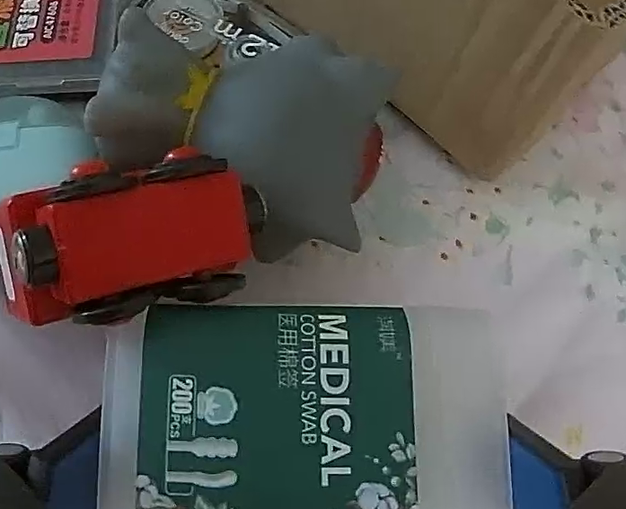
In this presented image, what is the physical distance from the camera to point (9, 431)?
0.504 ft

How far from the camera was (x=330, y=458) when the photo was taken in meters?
0.115

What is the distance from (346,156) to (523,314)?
73 mm

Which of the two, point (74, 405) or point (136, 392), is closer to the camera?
point (136, 392)

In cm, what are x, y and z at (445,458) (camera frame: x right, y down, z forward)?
(2.4, 3.7, 11.7)

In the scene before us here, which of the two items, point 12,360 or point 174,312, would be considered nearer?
point 174,312

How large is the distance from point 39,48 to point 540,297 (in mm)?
166

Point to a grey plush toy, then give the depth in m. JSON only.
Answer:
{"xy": [260, 124], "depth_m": 0.156}

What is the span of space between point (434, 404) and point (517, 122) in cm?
8.7

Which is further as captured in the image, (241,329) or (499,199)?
(499,199)

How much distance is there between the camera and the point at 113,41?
18.4 cm

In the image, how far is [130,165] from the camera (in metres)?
0.160

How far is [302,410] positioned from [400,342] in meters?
0.023

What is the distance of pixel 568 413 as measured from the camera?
180 millimetres

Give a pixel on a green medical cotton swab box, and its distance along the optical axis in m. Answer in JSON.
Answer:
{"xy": [278, 439], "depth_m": 0.116}

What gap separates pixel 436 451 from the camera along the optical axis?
0.118 meters

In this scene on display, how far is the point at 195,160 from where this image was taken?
0.133 metres

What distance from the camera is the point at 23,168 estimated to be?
0.524 feet

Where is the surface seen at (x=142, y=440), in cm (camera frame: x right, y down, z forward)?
(-3.0, 3.3, 11.3)

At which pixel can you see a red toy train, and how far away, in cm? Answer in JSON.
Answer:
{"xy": [126, 241], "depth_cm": 12.4}
